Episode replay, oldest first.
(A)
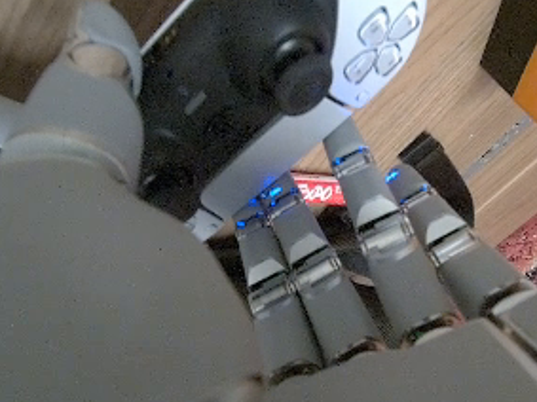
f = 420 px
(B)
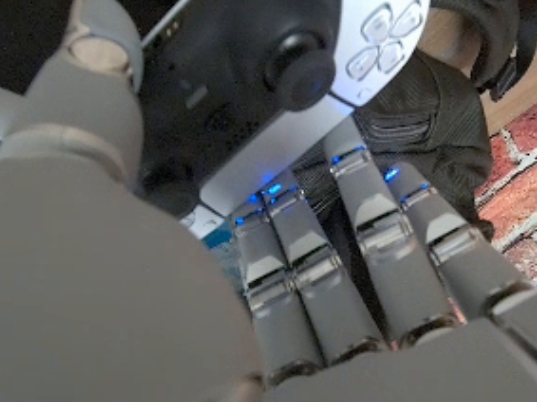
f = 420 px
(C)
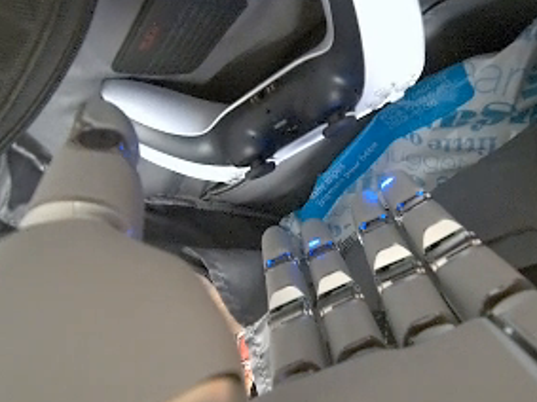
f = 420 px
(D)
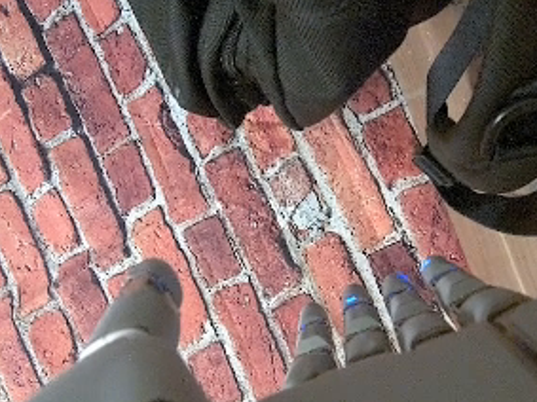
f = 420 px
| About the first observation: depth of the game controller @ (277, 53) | 10.2 cm. |
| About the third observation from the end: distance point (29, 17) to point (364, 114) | 14.5 cm. |
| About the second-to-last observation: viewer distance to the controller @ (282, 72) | 21.0 cm. |
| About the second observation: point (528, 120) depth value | 59.8 cm. |
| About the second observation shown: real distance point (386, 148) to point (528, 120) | 49.3 cm. |
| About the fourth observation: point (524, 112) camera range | 15.2 cm. |
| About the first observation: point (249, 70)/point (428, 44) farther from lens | Point (428, 44). |
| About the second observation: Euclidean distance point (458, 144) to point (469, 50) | 15.8 cm. |
